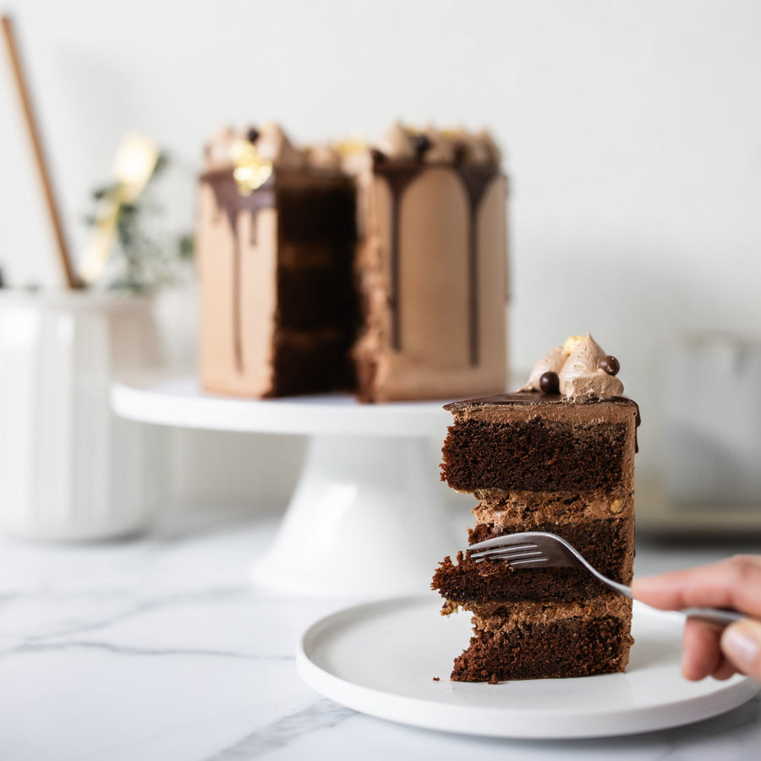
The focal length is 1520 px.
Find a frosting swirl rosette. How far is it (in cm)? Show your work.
Position in the image: (577, 371)
Edge pixels: (531, 371), (617, 371)
Apparent size = 617 − 531 = 86 px
True size ≈ 3.6 cm
Depth = focal length × true size ÷ apparent size = 1520 × 3.6 ÷ 86 = 63.6 cm
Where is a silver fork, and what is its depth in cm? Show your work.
Position in the image: (569, 556)
Edge pixels: (470, 546), (744, 617)
Apparent size = √((744 − 470)² + (617 − 546)²) = 283 px
True size ≈ 11.6 cm
Depth = focal length × true size ÷ apparent size = 1520 × 11.6 ÷ 283 = 62.3 cm
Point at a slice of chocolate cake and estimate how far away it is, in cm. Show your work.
Position in the image: (556, 495)
Edge pixels: (533, 677), (569, 340)
Apparent size = √((569 − 533)² + (677 − 340)²) = 339 px
True size ≈ 14.1 cm
Depth = focal length × true size ÷ apparent size = 1520 × 14.1 ÷ 339 = 63.2 cm
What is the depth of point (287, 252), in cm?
80.6
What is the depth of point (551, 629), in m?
0.634
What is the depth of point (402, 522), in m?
0.787
